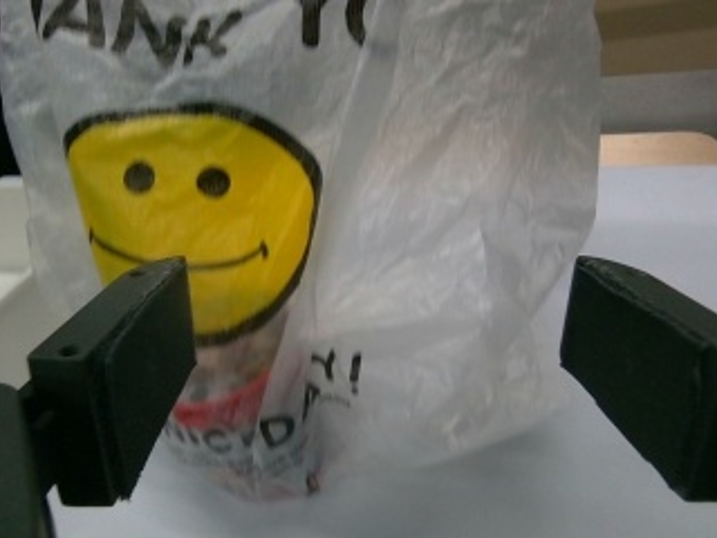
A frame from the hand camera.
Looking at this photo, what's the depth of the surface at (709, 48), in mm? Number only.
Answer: 1143
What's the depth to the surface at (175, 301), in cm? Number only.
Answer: 9.3
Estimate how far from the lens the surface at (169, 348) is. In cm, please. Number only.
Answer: 9.0
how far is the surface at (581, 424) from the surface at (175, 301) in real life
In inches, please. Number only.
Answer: 7.4
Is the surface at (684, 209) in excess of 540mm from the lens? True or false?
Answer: false
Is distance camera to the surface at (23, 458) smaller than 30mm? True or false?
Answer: false
